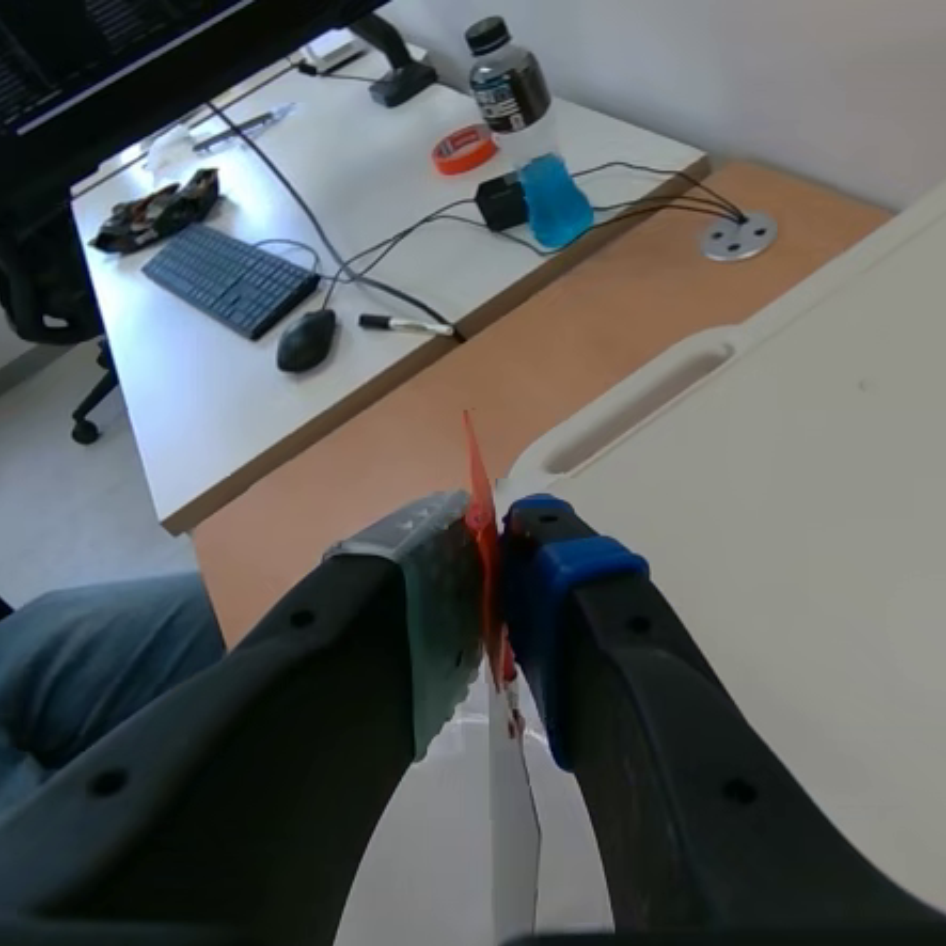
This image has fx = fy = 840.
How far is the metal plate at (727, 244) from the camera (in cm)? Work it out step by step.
Physical size: about 7.3 cm
Opposite edges: (701, 247), (776, 228)
Apparent size = sqrt((776 - 701)^2 + (247 - 228)^2) = 77 px
Depth = focal length * physical size / apparent size = 840 * 7.3 / 77 = 79.6 cm
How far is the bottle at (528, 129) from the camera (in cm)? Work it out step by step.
Physical size: about 5.6 cm
Opposite edges: (499, 143), (552, 120)
Apparent size = sqrt((552 - 499)^2 + (143 - 120)^2) = 58 px
Depth = focal length * physical size / apparent size = 840 * 5.6 / 58 = 81.1 cm
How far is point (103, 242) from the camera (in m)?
1.32
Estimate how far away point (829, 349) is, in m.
0.36
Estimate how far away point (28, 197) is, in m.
1.07
